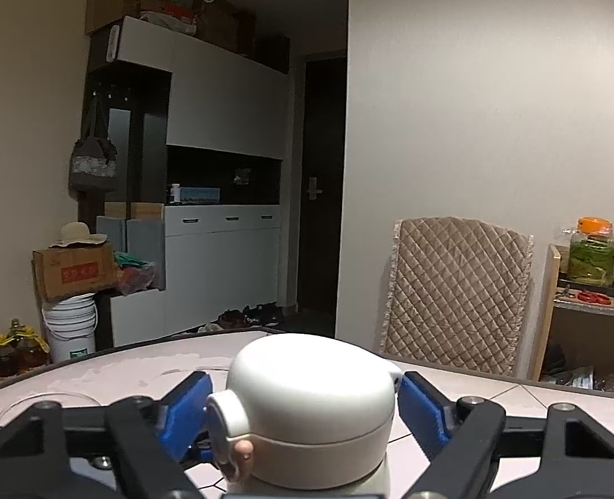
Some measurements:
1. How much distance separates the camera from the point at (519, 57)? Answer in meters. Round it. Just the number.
1.2
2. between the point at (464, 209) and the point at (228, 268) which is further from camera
point at (228, 268)
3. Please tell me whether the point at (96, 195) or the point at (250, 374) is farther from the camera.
point at (96, 195)
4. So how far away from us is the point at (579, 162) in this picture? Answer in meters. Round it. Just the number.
1.1
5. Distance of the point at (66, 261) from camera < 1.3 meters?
no
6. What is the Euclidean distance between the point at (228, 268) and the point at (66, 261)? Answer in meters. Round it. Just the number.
1.2
